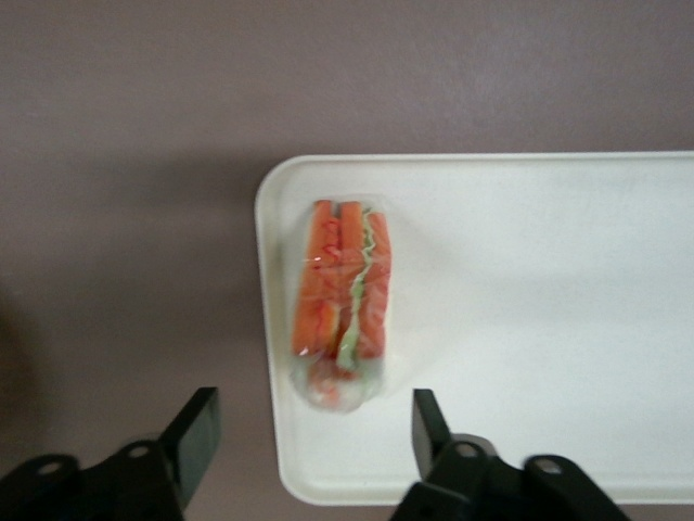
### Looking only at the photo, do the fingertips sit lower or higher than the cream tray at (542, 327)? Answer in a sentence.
In the photo, the fingertips appear lower than the cream tray at (542, 327).

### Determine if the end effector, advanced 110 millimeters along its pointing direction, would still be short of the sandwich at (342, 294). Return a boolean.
false

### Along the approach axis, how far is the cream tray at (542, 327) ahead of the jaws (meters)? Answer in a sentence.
To be level with the cream tray at (542, 327), the gripper must still advance 0.125 meters.

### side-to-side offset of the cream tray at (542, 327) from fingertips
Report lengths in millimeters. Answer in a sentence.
To be in line with the cream tray at (542, 327), the fingertips should slide 146 millimeters to the right.

